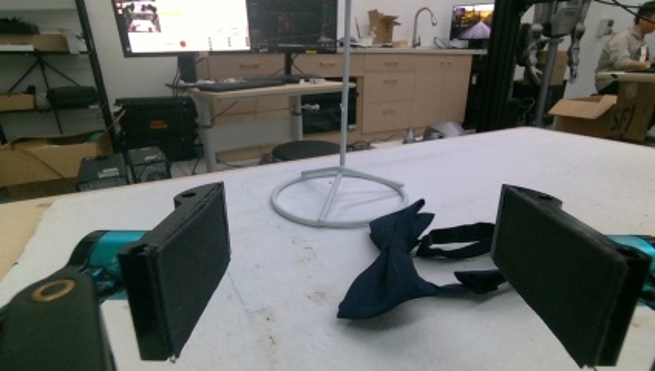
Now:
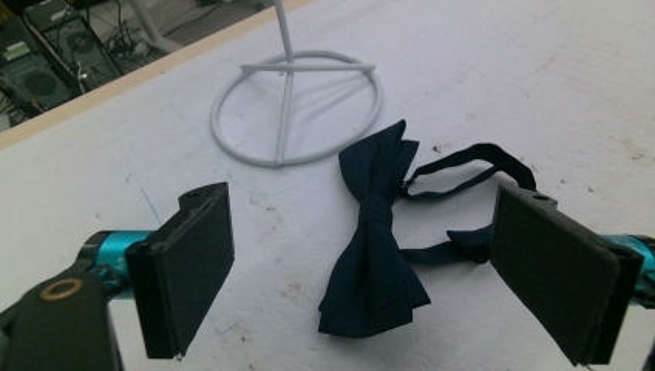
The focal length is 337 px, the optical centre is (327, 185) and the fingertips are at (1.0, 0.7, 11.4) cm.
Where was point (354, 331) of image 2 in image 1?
[368, 313]
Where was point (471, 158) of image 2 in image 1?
[476, 236]
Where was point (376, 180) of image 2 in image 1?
[398, 229]
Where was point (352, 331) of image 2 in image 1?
[366, 313]
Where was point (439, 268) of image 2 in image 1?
[448, 300]
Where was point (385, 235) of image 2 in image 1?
[403, 255]
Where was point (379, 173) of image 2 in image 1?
[401, 226]
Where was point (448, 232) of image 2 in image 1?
[456, 273]
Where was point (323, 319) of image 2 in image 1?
[342, 307]
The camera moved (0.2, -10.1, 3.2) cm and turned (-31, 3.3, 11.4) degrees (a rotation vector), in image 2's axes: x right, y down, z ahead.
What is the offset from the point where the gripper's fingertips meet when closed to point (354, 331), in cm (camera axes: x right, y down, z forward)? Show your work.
Same point in image 1: (368, 313)
Lens distortion: small
Without the rotation = (368, 313) rotated by (31, -3.3, -11.4) degrees = (352, 117)
Shift in y = 117 - 331 = -214 px
Pixels from centre = 117 - 185 = -68 px
Depth = (focal length * move down - pixels from centre * move ahead) / shift = (337 * (-10.1) - (-68) * 3.2) / (-214) = (-3403.7 - (-217.6)) / (-214) = -3186.1 / (-214) = 14.9 cm
Right of the camera = (x - centre x) * depth / focal length = (354 - 327) * 14.9 / 337 = 1.2 cm
Down from the camera = (y - centre y) * depth / focal length = (331 - 185) * 14.9 / 337 = 6.5 cm
Offset = (right, down, depth) - fingertips = (1.2, 6.5, 14.9) - (1.0, 0.7, 11.4) = (0.2, 5.8, 3.5) cm
Between the fingers? no
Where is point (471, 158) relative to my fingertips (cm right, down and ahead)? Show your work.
Same point in image 1: (476, 236)
Lens distortion: small
Without the rotation = (476, 236) rotated by (31, -3.3, -11.4) degrees = (454, 16)
Shift in y = 16 - 158 = -142 px
Pixels from centre = 16 - 185 = -169 px
Depth = (focal length * move down - pixels from centre * move ahead) / shift = (337 * (-10.1) - (-169) * 3.2) / (-142) = (-3403.7 - (-540.8)) / (-142) = -2862.9 / (-142) = 20.2 cm
Right of the camera = (x - centre x) * depth / focal length = (471 - 327) * 20.2 / 337 = 8.6 cm
Down from the camera = (y - centre y) * depth / focal length = (158 - 185) * 20.2 / 337 = -1.6 cm
Offset = (right, down, depth) - fingertips = (8.6, -1.6, 20.2) - (1.0, 0.7, 11.4) = (7.6, -2.3, 8.8) cm
Between the fingers? no
